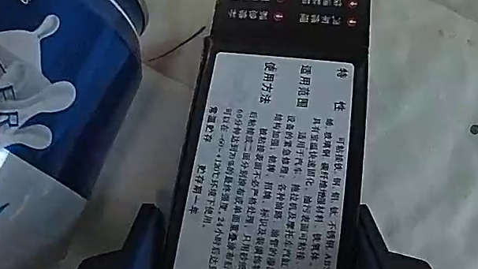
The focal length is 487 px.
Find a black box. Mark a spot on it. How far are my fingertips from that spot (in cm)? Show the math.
Where the fingertips would meet: pixel (254, 228), depth ≈ 12.9 cm
Black box: pixel (264, 213), depth ≈ 10.8 cm
Ahead = object depth - fingertip depth = 10.8 - 12.9 = -2.1 cm
Right of the fingertips ≈ 0.2 cm
Down from the fingertips ≈ -0.9 cm
Total distance = sqrt(ahead^2 + right^2 + down^2) = sqrt((-2.1)^2 + 0.2^2 + (-0.9)^2) = 2.3 cm
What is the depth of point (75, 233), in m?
0.128
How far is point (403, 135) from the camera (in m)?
0.131
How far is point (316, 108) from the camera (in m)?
0.116
